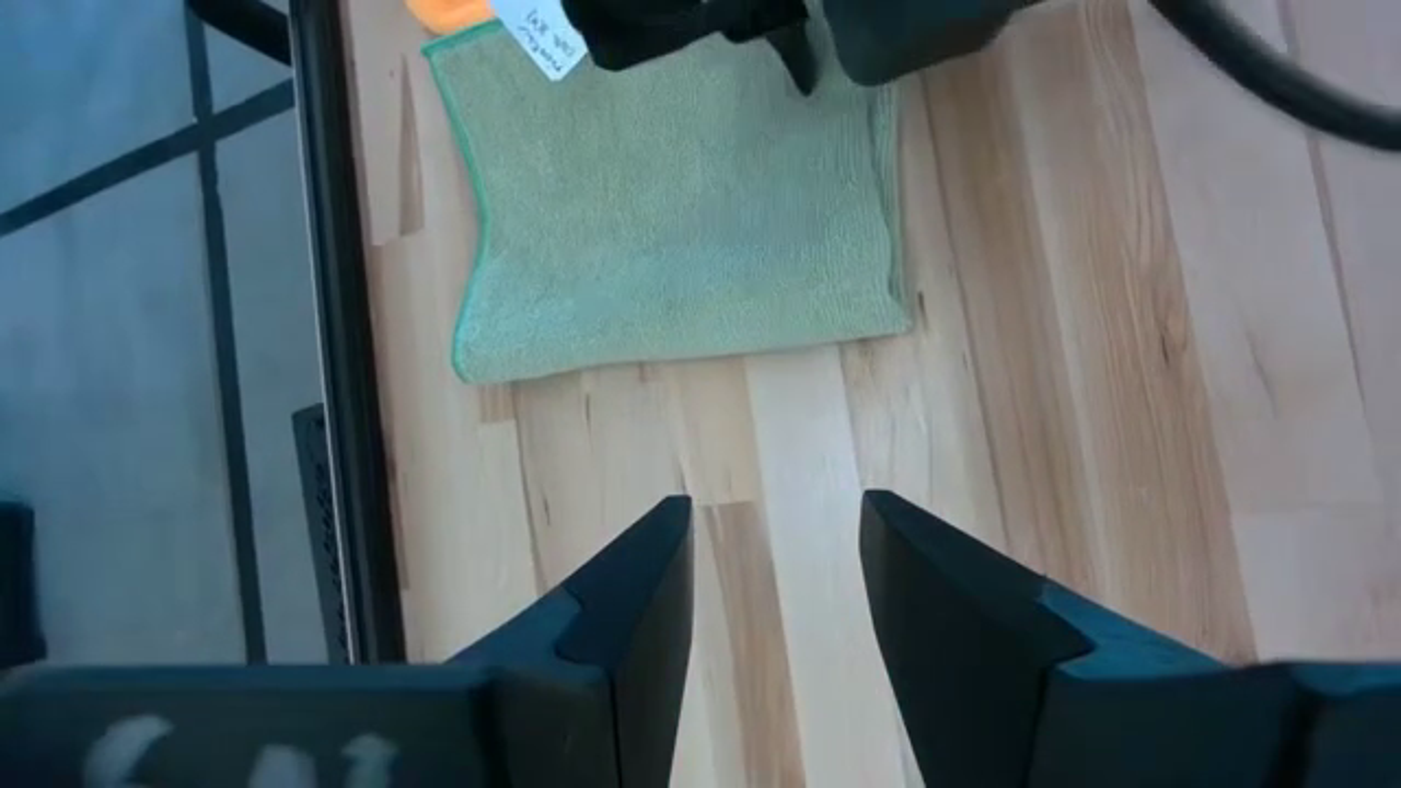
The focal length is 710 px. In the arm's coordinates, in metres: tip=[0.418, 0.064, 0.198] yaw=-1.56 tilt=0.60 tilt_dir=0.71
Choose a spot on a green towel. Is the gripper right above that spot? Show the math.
Green towel: pixel (684, 187)
Going straight down, the gripper lands at: (931, 489)
Error right in the image ≈ -0.108 m
Error up in the image ≈ 0.144 m
Image right, in the arm's axes = (cos(yaw), sin(yaw)) = (cos(-1.56), sin(-1.56)) = (0.011, -1.000)
Image up, in the arm's axes = (-sin(yaw), cos(yaw)) = (1.000, 0.011)
Move = error right × image right + error up × image up = -0.108 × (0.011, -1.000) + 0.144 × (1.000, 0.011) = (0.143, 0.110) m
Goal = tip + move = (0.418, 0.064) + (0.143, 0.110) = (0.561, 0.174) m
Distance to move = √(0.143² + 0.110²) = 0.180 m
Lined up (within 0.02 m)? 0.180 ≥ 0.02, so no
